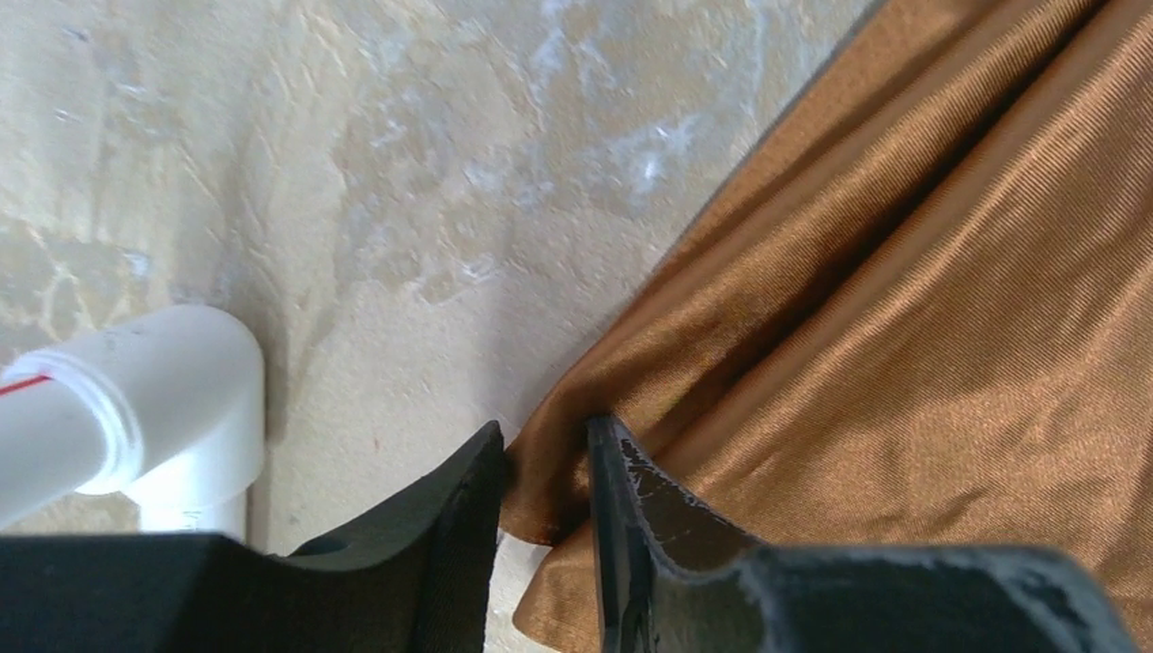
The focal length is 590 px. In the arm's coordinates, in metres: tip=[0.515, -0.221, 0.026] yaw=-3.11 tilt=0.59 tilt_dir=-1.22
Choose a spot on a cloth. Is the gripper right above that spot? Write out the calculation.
Cloth: at (870, 363)
Going straight down, the gripper lands at: (554, 430)
Error right in the image ≈ 0.073 m
Error up in the image ≈ 0.023 m
Image right, in the arm's axes = (cos(yaw), sin(yaw)) = (cos(-3.11), sin(-3.11)) = (-1.000, -0.032)
Image up, in the arm's axes = (-sin(yaw), cos(yaw)) = (0.032, -1.000)
Move = error right * image right + error up * image up = 0.073 * (-1.000, -0.032) + 0.023 * (0.032, -1.000) = (-0.072, -0.025) m
Target = tip + move = (0.515, -0.221) + (-0.072, -0.025) = (0.443, -0.246) m
Distance to move = sqrt((-0.072)^2 + (-0.025)^2) = 0.076 m
Lined up (within 0.02 m)? 0.076 >= 0.02, so no
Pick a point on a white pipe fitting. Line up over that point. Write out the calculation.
White pipe fitting: at (133, 402)
Going straight down, the gripper lands at: (554, 430)
Error right in the image ≈ -0.079 m
Error up in the image ≈ 0.018 m
Image right, in the arm's axes = (cos(yaw), sin(yaw)) = (cos(-3.11), sin(-3.11)) = (-1.000, -0.032)
Image up, in the arm's axes = (-sin(yaw), cos(yaw)) = (0.032, -1.000)
Move = error right * image right + error up * image up = -0.079 * (-1.000, -0.032) + 0.018 * (0.032, -1.000) = (0.080, -0.015) m
Target = tip + move = (0.515, -0.221) + (0.080, -0.015) = (0.595, -0.236) m
Distance to move = sqrt(0.080^2 + (-0.015)^2) = 0.081 m
Lined up already (within 0.02 m)? 0.081 >= 0.02, so no
